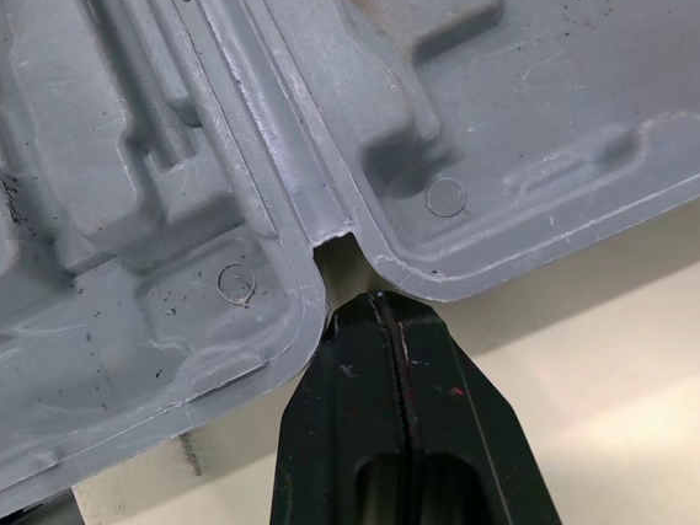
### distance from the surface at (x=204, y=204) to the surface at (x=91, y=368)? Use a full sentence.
distance from the surface at (x=204, y=204) to the surface at (x=91, y=368) is roughly 4.4 cm

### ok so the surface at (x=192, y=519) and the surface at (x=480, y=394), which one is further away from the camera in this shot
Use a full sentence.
Comparing the surface at (x=192, y=519) with the surface at (x=480, y=394), the object at greater depth is the surface at (x=192, y=519).

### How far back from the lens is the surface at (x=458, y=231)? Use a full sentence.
The distance between the lens and the surface at (x=458, y=231) is 9.0 cm.

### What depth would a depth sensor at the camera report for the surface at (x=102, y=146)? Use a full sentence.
The camera sees the surface at (x=102, y=146) at a depth of 9.6 cm.

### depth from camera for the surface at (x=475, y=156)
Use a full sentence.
From the lens, the surface at (x=475, y=156) is about 9.5 cm away.

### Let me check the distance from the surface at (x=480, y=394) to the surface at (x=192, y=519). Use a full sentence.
The Euclidean distance from the surface at (x=480, y=394) to the surface at (x=192, y=519) measures 7.3 cm.

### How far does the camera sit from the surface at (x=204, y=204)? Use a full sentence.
The picture puts the surface at (x=204, y=204) at a depth of 9.2 cm.

